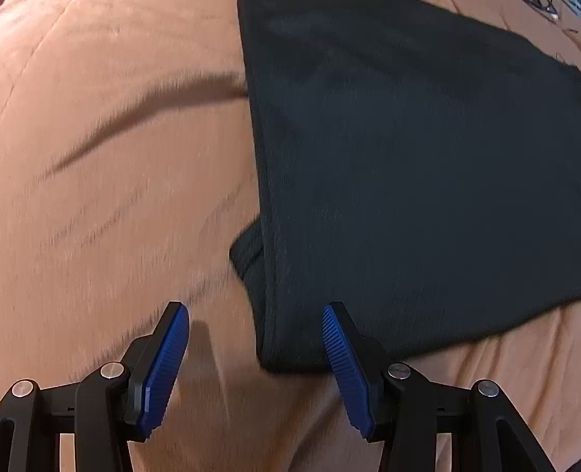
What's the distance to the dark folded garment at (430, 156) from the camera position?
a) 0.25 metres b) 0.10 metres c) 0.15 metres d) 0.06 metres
c
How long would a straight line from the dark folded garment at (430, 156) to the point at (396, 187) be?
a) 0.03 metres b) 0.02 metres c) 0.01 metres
a
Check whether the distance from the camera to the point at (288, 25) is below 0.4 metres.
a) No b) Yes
b
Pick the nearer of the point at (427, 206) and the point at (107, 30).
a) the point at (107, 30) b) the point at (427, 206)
b
